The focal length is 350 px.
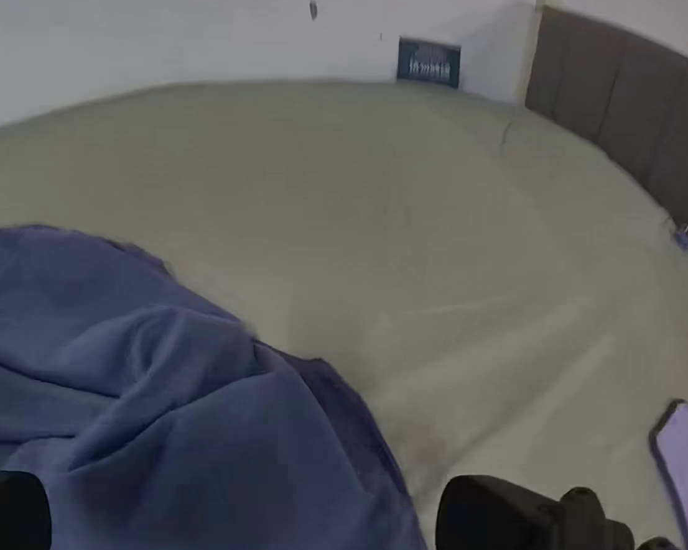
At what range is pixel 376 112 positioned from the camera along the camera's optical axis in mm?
602

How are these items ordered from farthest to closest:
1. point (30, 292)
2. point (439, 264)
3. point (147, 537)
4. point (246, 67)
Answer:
point (246, 67), point (439, 264), point (30, 292), point (147, 537)

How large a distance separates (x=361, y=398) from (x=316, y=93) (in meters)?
0.658

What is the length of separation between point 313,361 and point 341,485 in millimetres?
77

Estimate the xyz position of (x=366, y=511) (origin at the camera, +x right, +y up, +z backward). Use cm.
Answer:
(1.9, -12.7, -16.7)

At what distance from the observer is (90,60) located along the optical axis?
67.3 centimetres

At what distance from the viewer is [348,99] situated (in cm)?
65.8

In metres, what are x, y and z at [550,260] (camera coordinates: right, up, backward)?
(0.210, 0.018, -0.325)

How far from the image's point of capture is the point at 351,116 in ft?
1.869

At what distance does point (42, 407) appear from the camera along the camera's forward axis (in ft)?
0.530

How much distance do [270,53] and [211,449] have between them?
91.5 cm

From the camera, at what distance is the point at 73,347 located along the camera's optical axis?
0.171 metres

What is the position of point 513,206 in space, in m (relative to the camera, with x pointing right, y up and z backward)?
(0.202, 0.081, -0.390)

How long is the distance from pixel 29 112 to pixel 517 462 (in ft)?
4.292

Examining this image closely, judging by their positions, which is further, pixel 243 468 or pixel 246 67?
pixel 246 67

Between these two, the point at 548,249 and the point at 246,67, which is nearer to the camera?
the point at 548,249

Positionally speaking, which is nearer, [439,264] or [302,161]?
[439,264]

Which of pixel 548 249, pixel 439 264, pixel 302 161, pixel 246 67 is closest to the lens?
pixel 439 264

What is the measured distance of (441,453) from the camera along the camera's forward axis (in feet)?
0.617

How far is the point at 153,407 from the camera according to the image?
16.1 cm

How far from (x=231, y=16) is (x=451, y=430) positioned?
3.105 ft

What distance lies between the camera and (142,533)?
12.0 cm

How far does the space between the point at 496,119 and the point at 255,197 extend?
22.41 inches
